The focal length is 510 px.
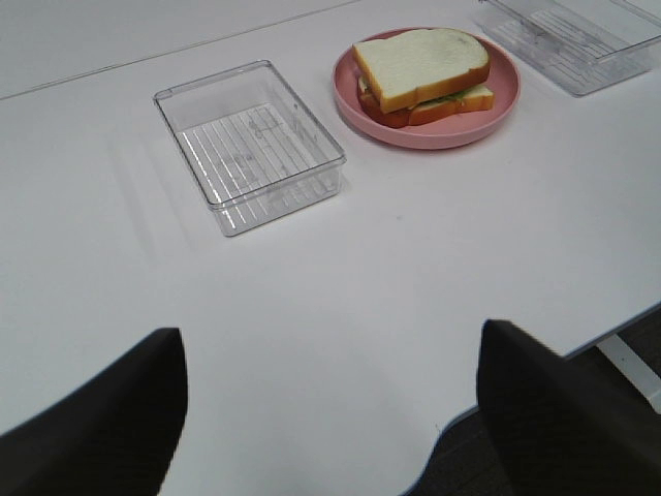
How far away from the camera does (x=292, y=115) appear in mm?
547

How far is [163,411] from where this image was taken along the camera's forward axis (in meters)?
0.10

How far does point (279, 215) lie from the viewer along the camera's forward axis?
0.48m

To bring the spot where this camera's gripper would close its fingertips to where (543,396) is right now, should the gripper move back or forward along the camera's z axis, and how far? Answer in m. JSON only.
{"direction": "back", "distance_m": 0.031}

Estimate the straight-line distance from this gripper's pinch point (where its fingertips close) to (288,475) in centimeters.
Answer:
25.2

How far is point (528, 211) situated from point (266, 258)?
0.25 metres

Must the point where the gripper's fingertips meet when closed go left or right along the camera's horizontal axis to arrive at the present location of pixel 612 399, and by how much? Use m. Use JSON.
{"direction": "right", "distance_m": 0.046}

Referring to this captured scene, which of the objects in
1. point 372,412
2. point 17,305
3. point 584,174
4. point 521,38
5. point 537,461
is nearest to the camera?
point 537,461

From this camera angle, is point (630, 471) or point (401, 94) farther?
point (401, 94)

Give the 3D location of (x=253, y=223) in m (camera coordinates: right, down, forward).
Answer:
(-0.069, -0.002, 0.470)

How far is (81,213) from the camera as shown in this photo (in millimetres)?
494

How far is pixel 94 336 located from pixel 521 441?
1.252 ft

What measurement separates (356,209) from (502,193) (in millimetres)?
142

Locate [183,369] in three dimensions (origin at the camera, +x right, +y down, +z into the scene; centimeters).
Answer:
(-3.3, 3.3, 11.8)

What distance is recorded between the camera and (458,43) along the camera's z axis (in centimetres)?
57.1

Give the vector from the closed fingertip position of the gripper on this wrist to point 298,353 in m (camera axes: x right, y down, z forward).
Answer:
(-0.023, 0.066, 0.270)

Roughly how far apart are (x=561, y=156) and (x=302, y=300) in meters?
0.31

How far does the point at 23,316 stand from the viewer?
1.379ft

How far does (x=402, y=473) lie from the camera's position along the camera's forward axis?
0.33 meters

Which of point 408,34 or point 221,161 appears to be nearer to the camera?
point 221,161

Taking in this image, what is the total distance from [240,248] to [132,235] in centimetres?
10.3

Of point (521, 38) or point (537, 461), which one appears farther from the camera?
point (521, 38)

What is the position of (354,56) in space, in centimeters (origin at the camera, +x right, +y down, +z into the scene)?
(3.0, -19.2, 58.0)

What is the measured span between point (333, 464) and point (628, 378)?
3.370ft

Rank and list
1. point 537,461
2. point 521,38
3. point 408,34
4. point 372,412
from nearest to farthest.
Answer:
point 537,461, point 372,412, point 408,34, point 521,38

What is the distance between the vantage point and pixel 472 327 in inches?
15.78

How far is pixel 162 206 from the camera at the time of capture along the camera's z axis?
1.632ft
